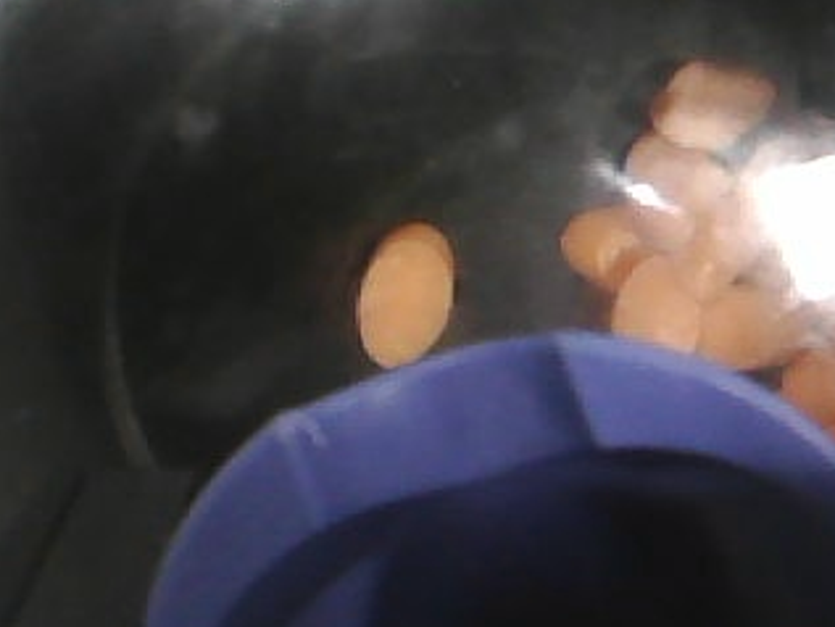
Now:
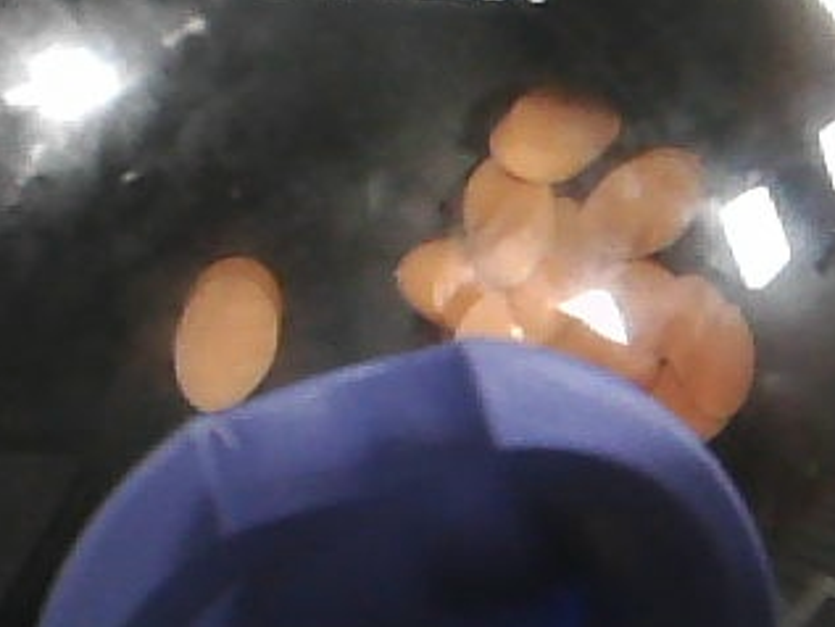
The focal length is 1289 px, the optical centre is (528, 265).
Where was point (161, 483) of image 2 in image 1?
moved
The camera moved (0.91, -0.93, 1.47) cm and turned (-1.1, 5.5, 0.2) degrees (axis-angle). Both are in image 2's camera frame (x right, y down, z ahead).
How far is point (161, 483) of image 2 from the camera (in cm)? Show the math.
Match in image 1: it moved, so can't triangulate
Depth by eye ≈ 8.8 cm
